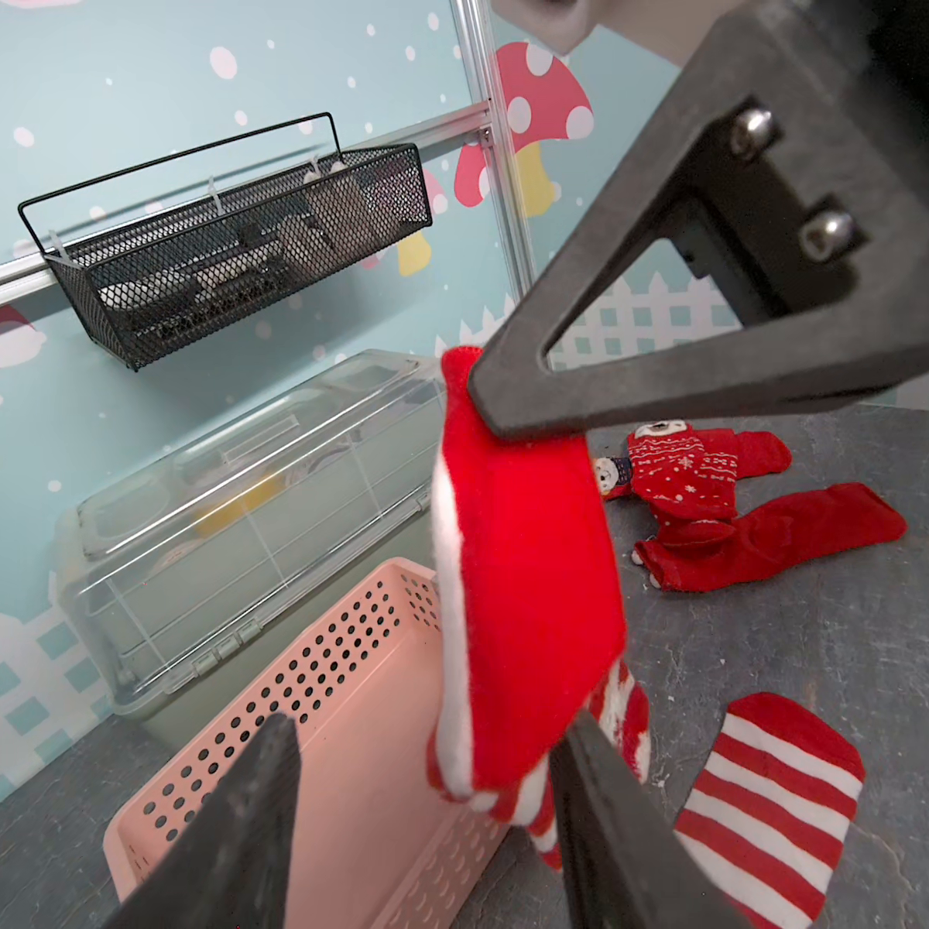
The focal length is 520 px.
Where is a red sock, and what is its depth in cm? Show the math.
Pixel: (803, 527)
Edges: (651, 569), (890, 507)
Span in the image = sqrt((890 - 651)^2 + (569 - 507)^2) = 247 px
Physical span ≈ 22.0 cm
Depth = focal length * physical span / span in the image = 520 * 22.0 / 247 = 46.3 cm
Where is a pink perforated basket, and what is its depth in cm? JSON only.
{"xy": [390, 853], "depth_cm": 36.5}
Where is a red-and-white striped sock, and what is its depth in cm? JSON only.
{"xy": [772, 801], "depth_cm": 32.2}
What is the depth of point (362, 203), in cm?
55.6
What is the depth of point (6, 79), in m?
0.494
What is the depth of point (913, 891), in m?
0.273
